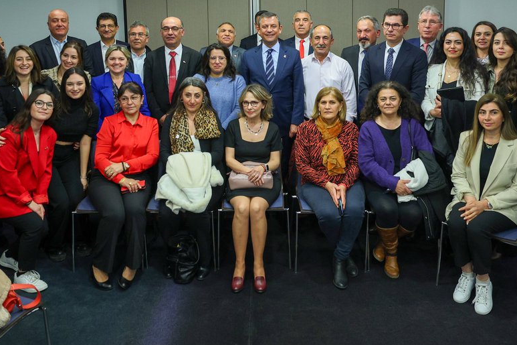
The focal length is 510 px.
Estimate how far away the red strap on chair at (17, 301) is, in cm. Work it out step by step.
Endpoints: (3, 301), (41, 301)
Physical size ≈ 18.1 cm
Size in the image = 41 − 3 = 38 px
Distance = focal length × physical size ÷ size in the image = 510 × 18.1 ÷ 38 = 242.9 cm
